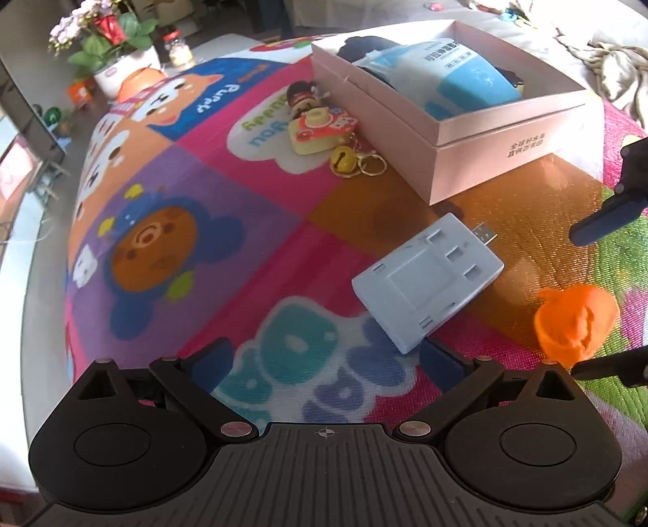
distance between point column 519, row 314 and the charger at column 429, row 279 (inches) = 2.5
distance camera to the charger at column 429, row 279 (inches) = 6.0
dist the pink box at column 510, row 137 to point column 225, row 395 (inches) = 9.7
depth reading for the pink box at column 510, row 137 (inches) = 6.6
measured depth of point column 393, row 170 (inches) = 8.7
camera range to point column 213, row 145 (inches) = 10.9
